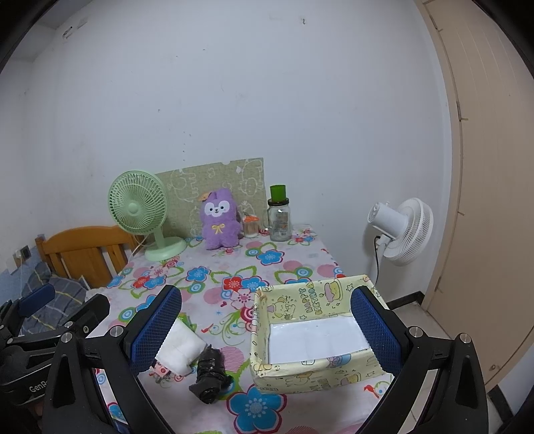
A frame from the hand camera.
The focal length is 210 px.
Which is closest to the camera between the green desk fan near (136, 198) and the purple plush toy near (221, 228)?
green desk fan
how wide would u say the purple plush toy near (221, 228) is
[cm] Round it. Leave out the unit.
13
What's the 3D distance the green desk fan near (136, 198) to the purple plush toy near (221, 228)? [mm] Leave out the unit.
300
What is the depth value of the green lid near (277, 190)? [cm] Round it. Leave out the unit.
66
